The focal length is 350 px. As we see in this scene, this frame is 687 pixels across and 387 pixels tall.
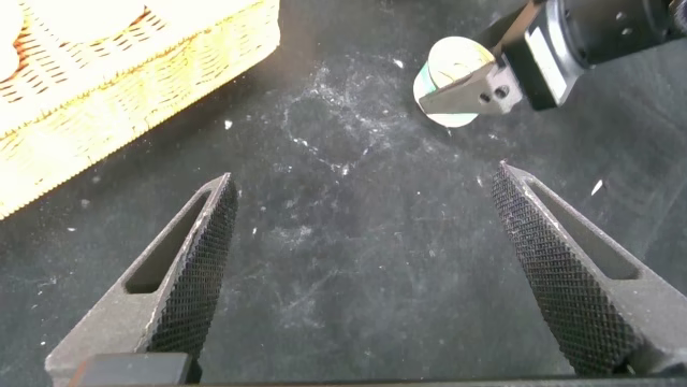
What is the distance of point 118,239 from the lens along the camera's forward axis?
0.212 meters

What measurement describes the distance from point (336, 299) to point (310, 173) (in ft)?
0.293

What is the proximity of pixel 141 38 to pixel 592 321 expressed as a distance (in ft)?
0.965

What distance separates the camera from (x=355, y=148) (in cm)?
26.7

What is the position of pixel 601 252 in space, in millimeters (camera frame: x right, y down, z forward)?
(62, 14, 81)

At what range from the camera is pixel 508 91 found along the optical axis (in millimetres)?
210

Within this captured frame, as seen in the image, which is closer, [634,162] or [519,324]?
[519,324]

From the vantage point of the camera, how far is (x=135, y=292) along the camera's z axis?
7.8 cm

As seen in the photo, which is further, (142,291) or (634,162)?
(634,162)

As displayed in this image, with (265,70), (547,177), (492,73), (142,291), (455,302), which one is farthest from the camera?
(547,177)

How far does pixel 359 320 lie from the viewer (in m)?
0.227

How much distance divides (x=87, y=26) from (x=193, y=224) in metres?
0.229

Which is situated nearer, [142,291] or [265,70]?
[142,291]

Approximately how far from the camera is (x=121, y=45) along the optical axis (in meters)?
0.241

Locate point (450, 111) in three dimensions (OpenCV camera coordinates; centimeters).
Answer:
(8.1, -5.8, 24.6)

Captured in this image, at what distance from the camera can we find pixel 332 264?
0.235 m

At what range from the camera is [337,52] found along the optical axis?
29.3 centimetres

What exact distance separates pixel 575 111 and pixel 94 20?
0.412 metres

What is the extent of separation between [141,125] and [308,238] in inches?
5.27

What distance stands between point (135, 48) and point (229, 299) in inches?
5.96

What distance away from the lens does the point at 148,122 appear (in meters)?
0.231

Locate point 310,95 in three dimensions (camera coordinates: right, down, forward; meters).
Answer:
(-0.020, -0.076, 0.274)

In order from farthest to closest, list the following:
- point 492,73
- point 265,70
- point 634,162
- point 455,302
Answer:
point 634,162 > point 265,70 > point 455,302 > point 492,73
